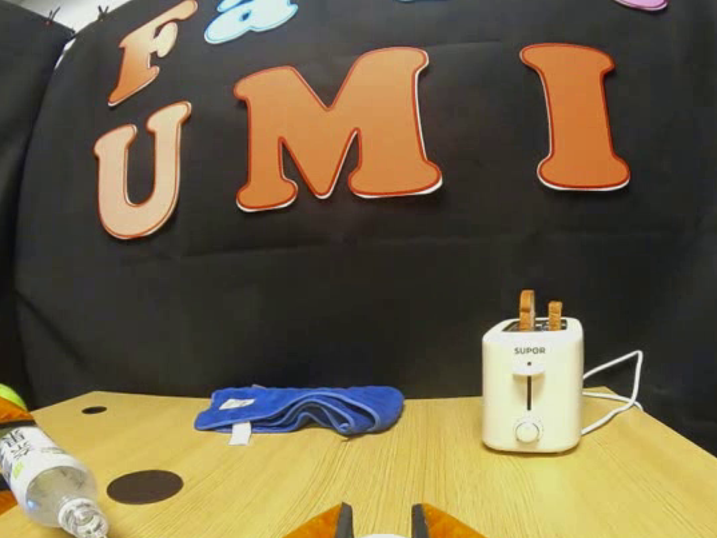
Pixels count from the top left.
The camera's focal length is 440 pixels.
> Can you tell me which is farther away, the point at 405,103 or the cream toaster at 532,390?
the point at 405,103
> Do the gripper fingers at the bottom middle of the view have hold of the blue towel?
No, the blue towel is lying on the table, clear of those fingers.
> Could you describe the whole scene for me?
A light wooden table stands in front of a black backdrop decorated with large cut-out letters, many of them orange. On the table are a cream toaster with bread sticking out of the top, a folded blue towel and a clear bottle tipped over at the left. Orange and black gripper fingers poke in at the bottom edge.
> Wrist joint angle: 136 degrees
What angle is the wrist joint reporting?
The wrist joint is reporting 136 degrees.
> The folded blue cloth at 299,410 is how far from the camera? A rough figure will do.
24 inches
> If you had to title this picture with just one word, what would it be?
Tabletop
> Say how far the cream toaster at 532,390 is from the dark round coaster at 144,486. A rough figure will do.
19 inches
